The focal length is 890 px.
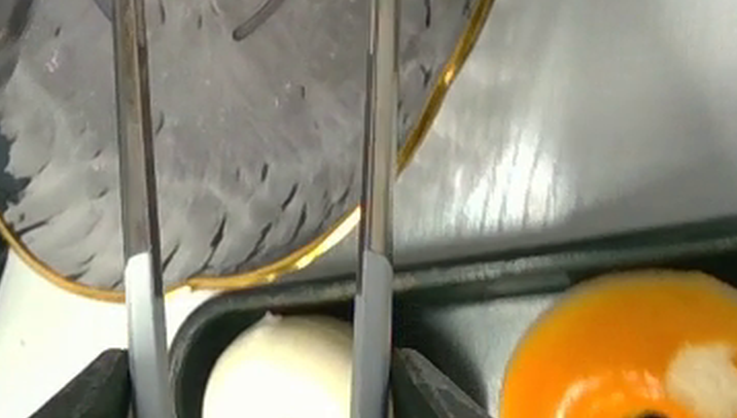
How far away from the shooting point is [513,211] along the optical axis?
227 millimetres

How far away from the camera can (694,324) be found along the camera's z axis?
18.0 centimetres

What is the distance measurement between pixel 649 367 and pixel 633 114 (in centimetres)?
5.9

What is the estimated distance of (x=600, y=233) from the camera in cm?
19.7

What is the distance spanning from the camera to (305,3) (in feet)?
0.805

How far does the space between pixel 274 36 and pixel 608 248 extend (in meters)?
0.112

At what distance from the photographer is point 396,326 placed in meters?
0.245

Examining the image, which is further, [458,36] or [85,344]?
[85,344]

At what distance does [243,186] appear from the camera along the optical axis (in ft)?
0.836

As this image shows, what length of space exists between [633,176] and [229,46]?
11.8 cm

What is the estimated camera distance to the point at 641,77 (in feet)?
0.682

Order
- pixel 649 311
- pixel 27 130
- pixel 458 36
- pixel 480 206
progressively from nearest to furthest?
pixel 649 311
pixel 458 36
pixel 480 206
pixel 27 130

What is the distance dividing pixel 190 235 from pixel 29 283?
0.341ft

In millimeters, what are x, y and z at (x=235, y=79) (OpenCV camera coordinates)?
(-39, -37, 259)

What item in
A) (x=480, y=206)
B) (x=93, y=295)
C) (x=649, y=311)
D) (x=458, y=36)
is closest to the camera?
(x=649, y=311)

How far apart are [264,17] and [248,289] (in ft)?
0.251

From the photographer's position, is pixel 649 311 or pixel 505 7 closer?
pixel 649 311

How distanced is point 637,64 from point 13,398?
26.8 centimetres

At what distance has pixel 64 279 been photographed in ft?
0.848

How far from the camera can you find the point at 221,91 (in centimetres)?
26.2

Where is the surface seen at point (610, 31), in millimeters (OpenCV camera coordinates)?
(53, -39, 210)

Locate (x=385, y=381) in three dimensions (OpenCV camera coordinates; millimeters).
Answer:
(2, 27, 138)

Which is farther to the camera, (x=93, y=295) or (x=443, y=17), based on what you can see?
(x=93, y=295)
